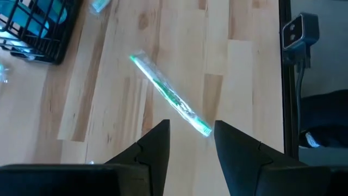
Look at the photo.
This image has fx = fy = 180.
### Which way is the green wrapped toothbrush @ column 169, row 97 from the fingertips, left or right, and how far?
0.019 metres to the left

